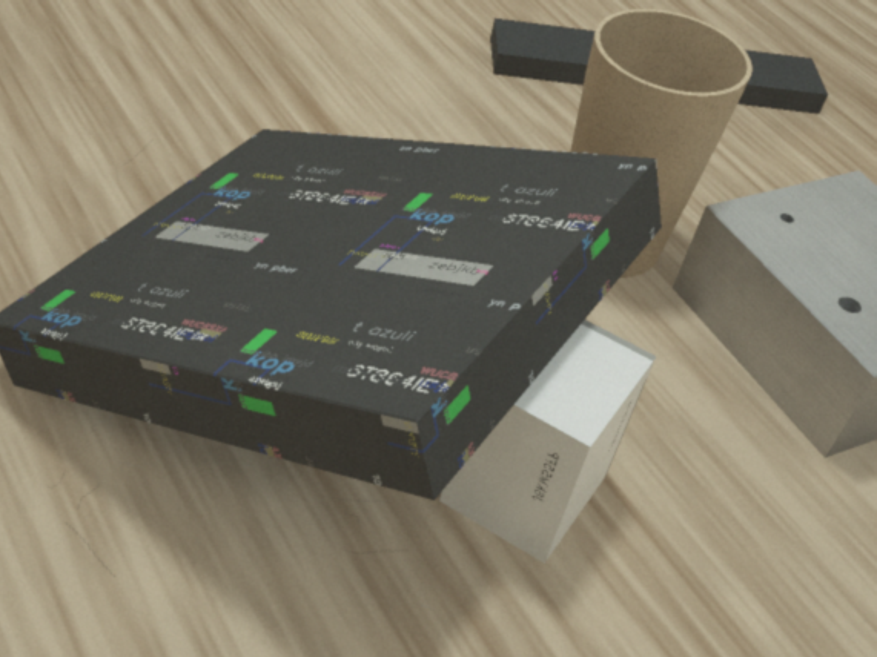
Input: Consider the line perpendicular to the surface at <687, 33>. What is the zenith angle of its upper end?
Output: 87°.
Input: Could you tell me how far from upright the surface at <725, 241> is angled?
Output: 0°.
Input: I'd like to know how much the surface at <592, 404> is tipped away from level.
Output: 0°.
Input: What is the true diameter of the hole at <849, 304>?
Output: 0.007 metres.
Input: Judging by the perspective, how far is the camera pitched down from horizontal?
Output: 43°.
